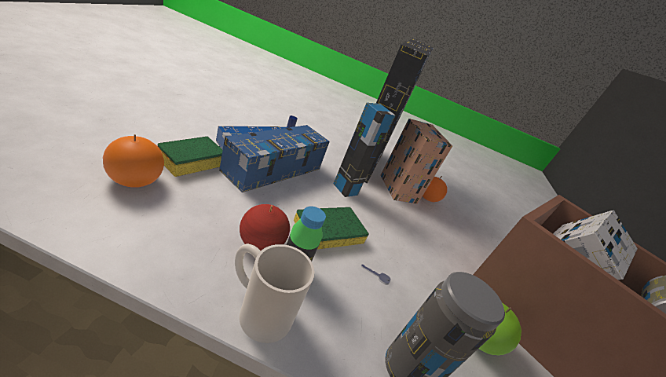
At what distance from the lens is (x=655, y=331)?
387 millimetres

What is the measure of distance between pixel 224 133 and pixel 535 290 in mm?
599

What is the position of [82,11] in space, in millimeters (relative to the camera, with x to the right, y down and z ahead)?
(-796, -563, 1034)

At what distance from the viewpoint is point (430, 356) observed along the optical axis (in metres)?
0.339

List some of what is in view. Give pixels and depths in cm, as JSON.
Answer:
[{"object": "box", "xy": [363, 148], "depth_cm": 61.8}, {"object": "sponge", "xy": [339, 228], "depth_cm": 54.8}]

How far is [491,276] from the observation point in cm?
52.3

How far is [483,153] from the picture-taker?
4.049 feet

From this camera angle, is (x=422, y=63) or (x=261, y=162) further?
(x=422, y=63)

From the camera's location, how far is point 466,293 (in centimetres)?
32.4

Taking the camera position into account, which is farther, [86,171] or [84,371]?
[84,371]

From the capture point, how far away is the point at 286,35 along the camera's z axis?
1.329 metres

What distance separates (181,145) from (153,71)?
1.370 feet

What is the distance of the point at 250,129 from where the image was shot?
27.36 inches

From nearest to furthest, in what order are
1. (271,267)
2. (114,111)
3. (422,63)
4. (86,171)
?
(271,267) → (86,171) → (422,63) → (114,111)

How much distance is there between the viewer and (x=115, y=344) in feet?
3.387

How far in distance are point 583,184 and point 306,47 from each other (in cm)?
110.3

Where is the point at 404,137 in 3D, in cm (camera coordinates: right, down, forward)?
(16.0, -11.5, 73.0)

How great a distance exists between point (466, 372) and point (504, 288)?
14.8 cm
